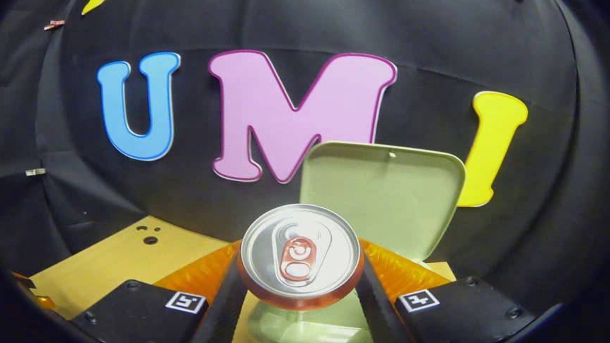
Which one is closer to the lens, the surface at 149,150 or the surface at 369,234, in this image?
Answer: It looks like the surface at 369,234 is nearer.
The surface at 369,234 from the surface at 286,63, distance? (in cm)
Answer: Somewhere around 32.7 cm.
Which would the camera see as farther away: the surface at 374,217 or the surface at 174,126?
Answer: The surface at 174,126 is the more distant one.
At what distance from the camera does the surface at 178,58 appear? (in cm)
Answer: About 36.5 cm from the camera.
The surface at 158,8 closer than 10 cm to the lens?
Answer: No.
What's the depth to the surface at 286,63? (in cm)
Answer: The camera is 34.7 cm from the surface at 286,63.
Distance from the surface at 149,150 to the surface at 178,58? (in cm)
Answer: Roughly 27.3 cm in a straight line.
